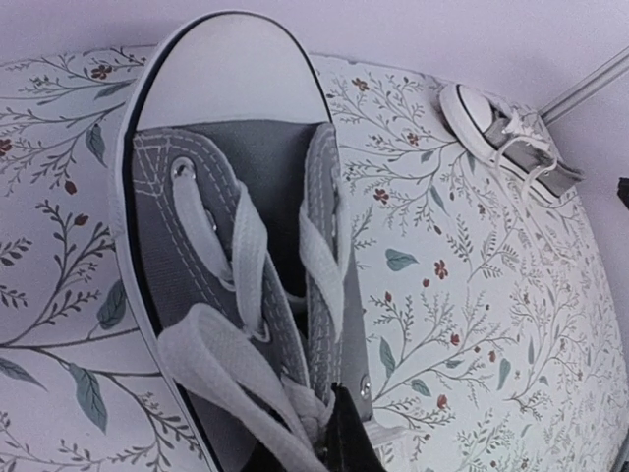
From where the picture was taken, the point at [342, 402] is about 81 millimetres away.
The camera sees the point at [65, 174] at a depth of 168 millimetres.
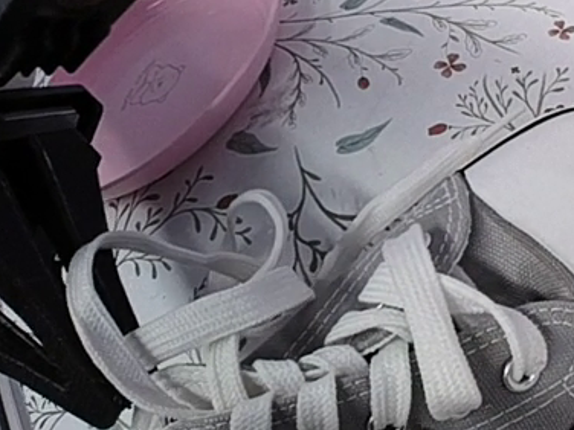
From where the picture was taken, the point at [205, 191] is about 251 millimetres away.
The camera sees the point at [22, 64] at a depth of 111 millimetres.
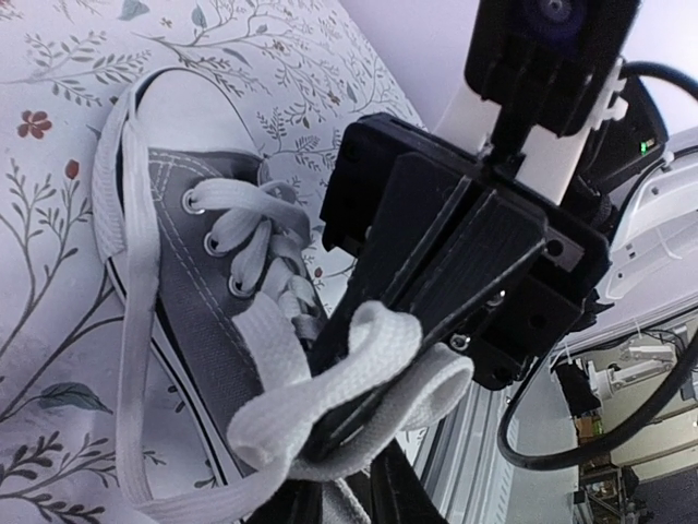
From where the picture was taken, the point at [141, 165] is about 108 millimetres away.
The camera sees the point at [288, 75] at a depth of 292 millimetres.
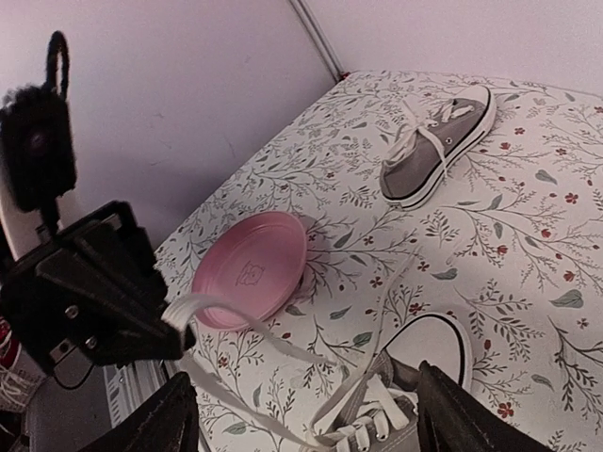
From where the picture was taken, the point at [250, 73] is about 712 millimetres away.
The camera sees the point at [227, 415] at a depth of 316 millimetres.
